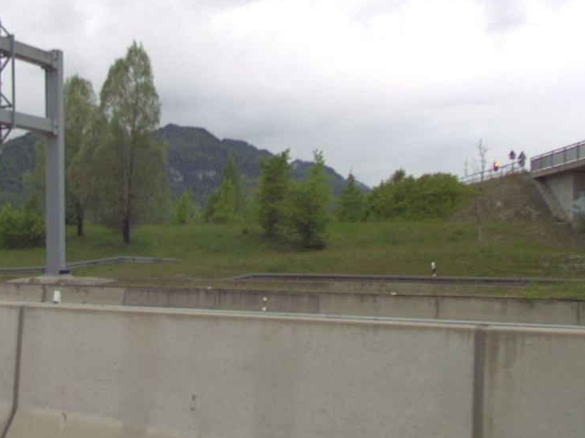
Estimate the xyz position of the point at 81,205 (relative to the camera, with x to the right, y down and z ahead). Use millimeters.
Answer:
(-15529, -1010, 57205)

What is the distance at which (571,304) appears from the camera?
23.2 metres

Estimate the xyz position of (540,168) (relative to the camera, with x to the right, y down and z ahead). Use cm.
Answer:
(1880, -383, 6835)

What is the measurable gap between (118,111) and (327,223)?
16.8 metres

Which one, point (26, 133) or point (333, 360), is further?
point (26, 133)

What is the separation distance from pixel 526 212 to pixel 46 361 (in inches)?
2443

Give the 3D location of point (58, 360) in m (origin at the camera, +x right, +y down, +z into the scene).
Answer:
(-1.73, 1.03, 5.69)

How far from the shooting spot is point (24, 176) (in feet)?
211

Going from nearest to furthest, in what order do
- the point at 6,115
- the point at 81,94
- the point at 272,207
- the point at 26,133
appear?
the point at 6,115 < the point at 26,133 < the point at 272,207 < the point at 81,94

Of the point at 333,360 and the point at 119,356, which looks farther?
the point at 119,356

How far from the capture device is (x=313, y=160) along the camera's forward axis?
7128 centimetres

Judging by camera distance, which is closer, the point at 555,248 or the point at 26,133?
the point at 26,133

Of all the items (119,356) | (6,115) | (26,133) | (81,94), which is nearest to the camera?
(119,356)

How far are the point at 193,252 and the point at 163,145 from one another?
26.3ft

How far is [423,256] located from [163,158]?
19.5 meters

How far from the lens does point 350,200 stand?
68.7m

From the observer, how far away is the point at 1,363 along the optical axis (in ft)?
19.7

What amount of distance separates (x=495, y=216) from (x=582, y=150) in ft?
25.2

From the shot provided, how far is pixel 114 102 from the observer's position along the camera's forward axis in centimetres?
5682

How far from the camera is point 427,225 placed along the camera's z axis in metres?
63.8

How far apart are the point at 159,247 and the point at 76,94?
1538 cm

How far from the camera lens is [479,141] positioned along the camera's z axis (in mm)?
51574

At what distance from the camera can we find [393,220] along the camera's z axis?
220ft
